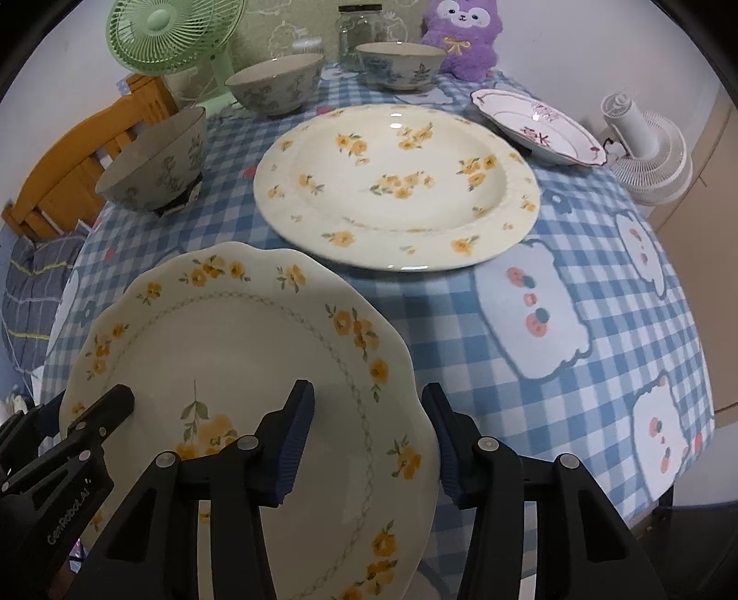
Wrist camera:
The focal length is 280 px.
(1) Depth reading at the scalloped plate at <240, 350>?
Solution: About 0.133 m.
(2) What's the camera depth reading for the surface at <266, 202>?
Solution: About 0.160 m.
(3) Check the photo: how much farther is the surface at <341, 245> than the surface at <380, 341>?
Solution: About 0.031 m.
